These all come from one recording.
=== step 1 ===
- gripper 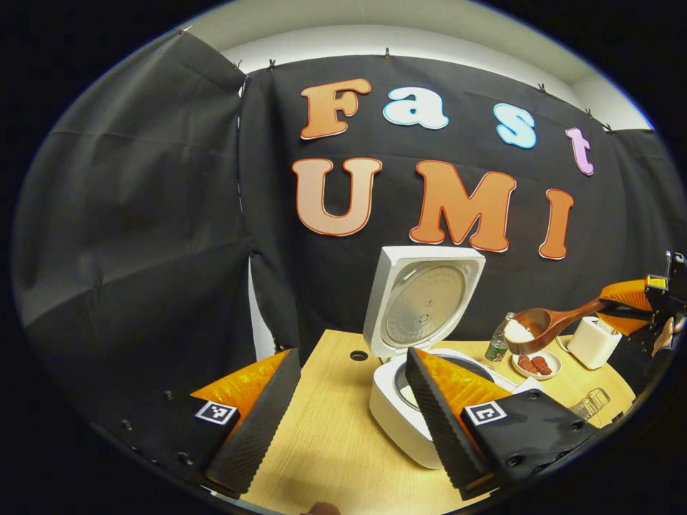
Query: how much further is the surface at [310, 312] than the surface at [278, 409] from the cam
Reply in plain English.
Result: The surface at [310, 312] is farther by 95.2 cm.
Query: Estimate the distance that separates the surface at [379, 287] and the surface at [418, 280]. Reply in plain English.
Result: They're about 6.8 cm apart.
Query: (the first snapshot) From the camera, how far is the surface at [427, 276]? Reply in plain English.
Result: 35.7 cm from the camera.
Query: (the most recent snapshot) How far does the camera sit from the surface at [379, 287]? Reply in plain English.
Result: 34.1 cm.
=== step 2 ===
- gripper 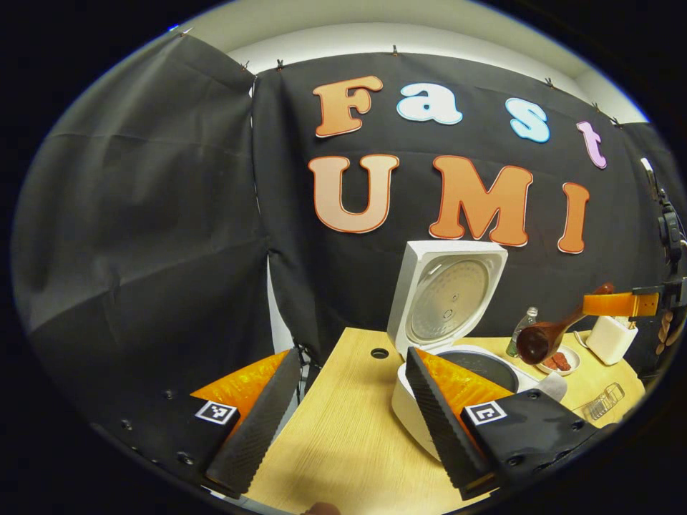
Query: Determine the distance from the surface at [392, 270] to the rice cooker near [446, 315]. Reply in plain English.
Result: I get 44.7 cm.
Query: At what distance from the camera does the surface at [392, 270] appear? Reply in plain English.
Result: I'd estimate 83.1 cm.
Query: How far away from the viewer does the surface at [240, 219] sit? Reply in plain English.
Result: It's about 82.5 cm away.
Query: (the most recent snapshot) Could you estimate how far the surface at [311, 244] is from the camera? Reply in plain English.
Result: The depth is 97.3 cm.
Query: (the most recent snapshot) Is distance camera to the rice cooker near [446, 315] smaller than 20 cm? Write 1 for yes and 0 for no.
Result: 0
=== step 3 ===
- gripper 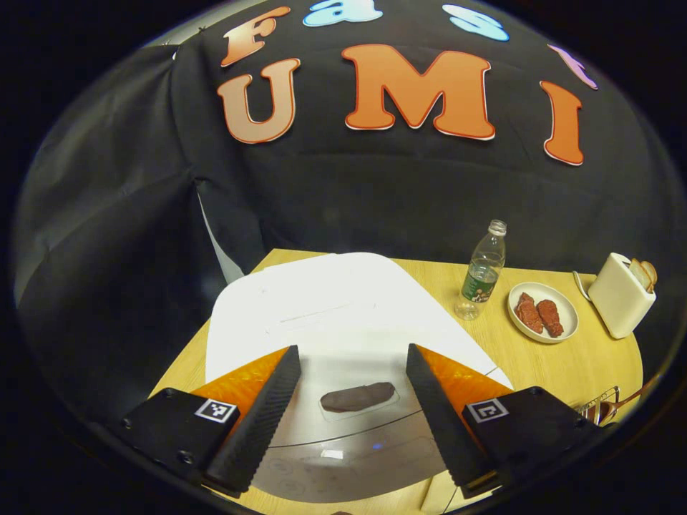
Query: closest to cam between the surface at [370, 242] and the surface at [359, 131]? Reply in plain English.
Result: The surface at [359, 131] is closer.
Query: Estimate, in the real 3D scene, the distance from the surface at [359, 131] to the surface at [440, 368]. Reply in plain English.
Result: Roughly 58.1 cm.
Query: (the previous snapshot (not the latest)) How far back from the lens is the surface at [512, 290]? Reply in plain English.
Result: Roughly 67.2 cm from the viewpoint.
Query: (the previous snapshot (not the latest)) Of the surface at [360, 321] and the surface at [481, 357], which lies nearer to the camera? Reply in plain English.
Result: That's the surface at [481, 357].
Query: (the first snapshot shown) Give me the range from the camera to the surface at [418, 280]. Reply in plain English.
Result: That's 35.3 cm.
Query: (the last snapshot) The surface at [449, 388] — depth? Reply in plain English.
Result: Close to 8.5 cm.
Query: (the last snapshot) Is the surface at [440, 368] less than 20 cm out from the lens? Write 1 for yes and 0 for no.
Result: 1
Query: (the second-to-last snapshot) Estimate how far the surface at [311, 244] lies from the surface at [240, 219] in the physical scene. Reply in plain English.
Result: About 32.4 cm apart.
